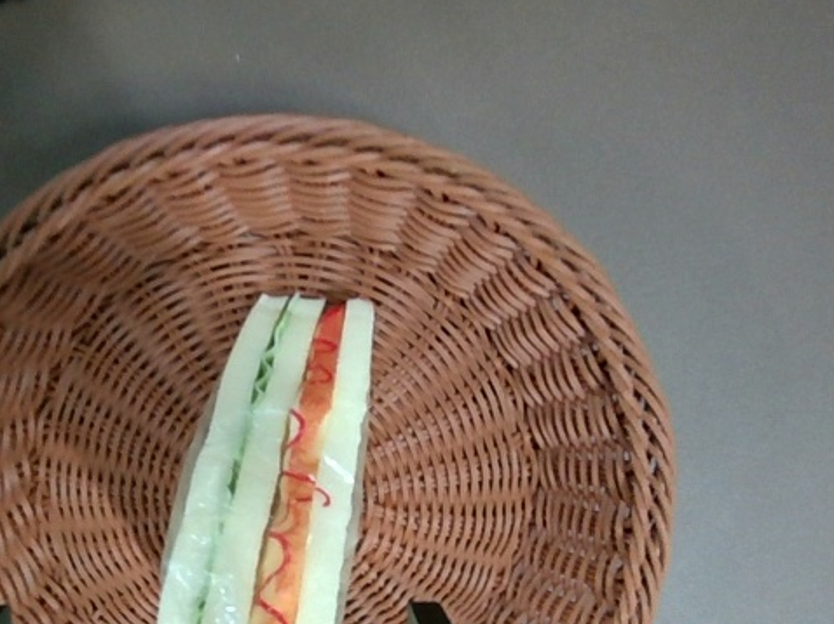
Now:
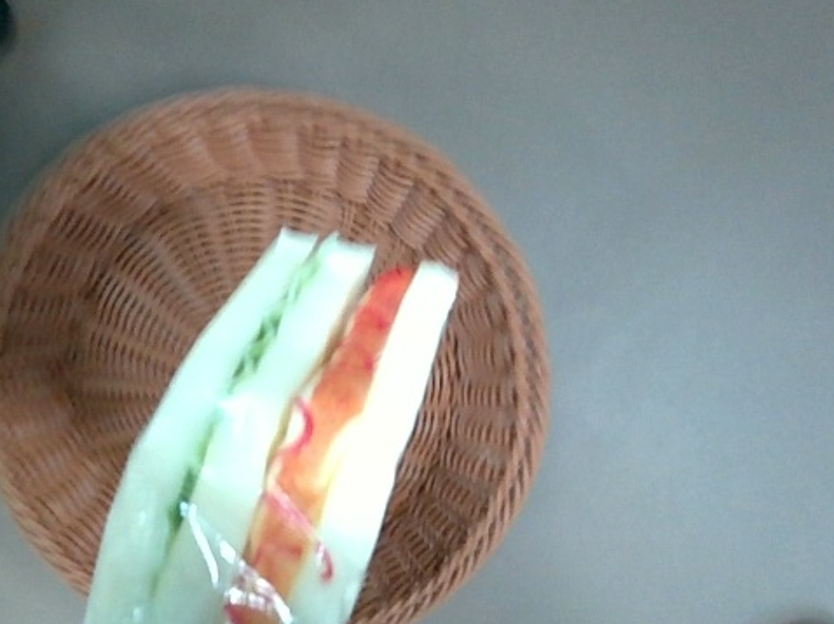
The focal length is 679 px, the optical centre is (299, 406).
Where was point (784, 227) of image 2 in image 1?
out of view
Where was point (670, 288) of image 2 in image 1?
[801, 470]
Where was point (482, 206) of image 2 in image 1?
[638, 341]
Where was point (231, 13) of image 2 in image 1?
[349, 13]
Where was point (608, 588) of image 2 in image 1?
out of view
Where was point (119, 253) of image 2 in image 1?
[128, 291]
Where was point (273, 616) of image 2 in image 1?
moved
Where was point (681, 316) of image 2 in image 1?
[805, 505]
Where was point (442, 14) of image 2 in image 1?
[614, 82]
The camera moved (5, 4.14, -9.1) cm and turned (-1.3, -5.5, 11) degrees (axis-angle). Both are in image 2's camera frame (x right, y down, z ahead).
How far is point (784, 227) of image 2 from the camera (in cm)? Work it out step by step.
Match in image 1: out of view, so can't triangulate
Estimated depth: about 36.0 cm
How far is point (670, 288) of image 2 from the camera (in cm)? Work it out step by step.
Match in image 1: (801, 470)
Lens distortion: small
With the camera's turn undone = (801, 470) rotated by (1.3, 5.5, -11) degrees = (911, 348)
Shift in x = 911 - 670 = 241 px
Pixels from centre = 911 - 299 = 612 px
Depth = (focal length * move right - pixels from centre * move ahead) / shift = (679 * 5 - 612 * (-9.1)) / 241 = (3395 - (-5569.2)) / 241 = 8964.2 / 241 = 37.2 cm
